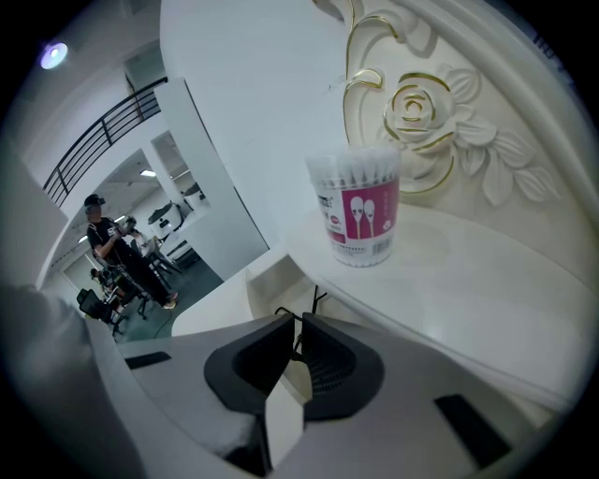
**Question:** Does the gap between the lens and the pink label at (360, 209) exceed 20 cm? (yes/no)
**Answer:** no

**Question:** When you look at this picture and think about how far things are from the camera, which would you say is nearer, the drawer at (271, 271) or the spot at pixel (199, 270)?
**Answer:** The drawer at (271, 271), it seems.

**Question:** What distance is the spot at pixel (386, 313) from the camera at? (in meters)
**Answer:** The camera is 0.07 m from the spot at pixel (386, 313).

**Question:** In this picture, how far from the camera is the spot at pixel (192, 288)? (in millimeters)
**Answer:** Looks like 1610 mm.

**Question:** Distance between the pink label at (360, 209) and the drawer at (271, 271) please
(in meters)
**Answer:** Straight line: 0.13 m.

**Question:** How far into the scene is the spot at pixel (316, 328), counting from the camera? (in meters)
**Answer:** Close to 0.08 m.

